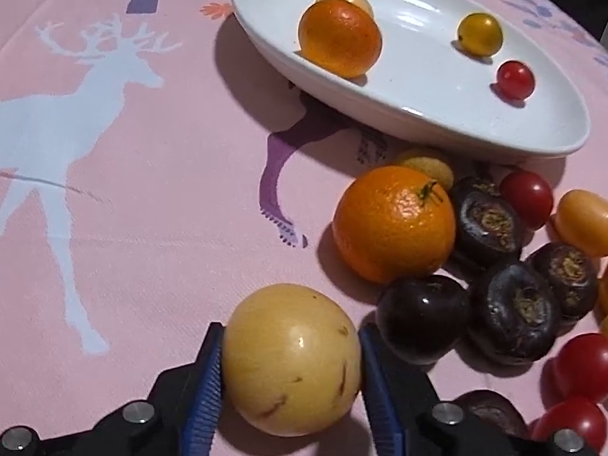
[request] Were the tomato near (586, 368) exchanged with an item placed at the very middle of the picture, in which direction, left or right, would the tomato near (586, 368) be carried?
[reply] left
[request] If someone said the large pale yellow fruit near (291, 350) is to the right of the tomato near (586, 368) in this photo, would they be right?
[reply] no
[request] To get the white plate near (430, 95) centred in the shot as soon as possible, should the camera turn left or right?
[reply] right
